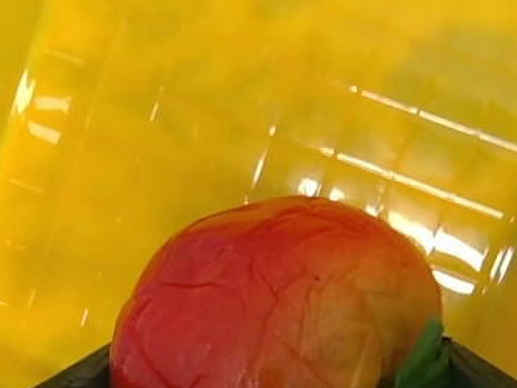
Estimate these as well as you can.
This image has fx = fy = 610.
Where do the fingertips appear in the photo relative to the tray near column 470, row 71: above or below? Below
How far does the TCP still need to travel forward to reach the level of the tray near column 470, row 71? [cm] About 13.7cm
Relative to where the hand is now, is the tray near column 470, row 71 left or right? Right
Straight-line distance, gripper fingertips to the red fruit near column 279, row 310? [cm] About 4.1cm
